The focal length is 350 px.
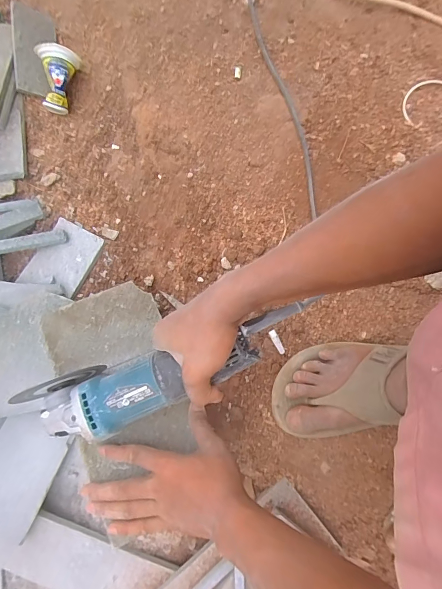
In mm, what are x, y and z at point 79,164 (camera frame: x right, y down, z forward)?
(-235, -216, 575)

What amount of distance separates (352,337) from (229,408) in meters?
0.205

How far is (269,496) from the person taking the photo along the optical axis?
48.4cm

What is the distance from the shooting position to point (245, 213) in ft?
1.793

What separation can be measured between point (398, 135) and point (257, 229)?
265mm

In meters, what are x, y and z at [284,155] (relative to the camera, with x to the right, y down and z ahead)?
(0.101, -0.220, 0.550)

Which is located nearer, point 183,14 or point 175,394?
point 175,394

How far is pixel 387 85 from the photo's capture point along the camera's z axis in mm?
554

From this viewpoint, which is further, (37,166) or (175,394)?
(37,166)

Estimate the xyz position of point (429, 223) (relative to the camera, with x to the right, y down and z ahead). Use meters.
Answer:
(0.144, -0.049, 0.240)

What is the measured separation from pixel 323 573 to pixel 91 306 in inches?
15.22

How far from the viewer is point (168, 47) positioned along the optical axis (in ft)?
1.902

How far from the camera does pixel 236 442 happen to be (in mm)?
494

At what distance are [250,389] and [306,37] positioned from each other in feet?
1.878

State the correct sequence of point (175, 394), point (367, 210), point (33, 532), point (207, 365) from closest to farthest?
point (367, 210), point (207, 365), point (175, 394), point (33, 532)

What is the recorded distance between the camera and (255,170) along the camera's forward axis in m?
0.553

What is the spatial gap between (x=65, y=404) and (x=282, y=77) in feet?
1.853

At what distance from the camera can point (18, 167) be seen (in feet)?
1.790

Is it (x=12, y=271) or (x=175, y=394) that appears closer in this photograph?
(x=175, y=394)

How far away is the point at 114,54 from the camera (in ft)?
1.948

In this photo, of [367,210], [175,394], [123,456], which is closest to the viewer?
[367,210]

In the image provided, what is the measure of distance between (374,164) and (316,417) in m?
0.390

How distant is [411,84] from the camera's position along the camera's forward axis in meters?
0.553
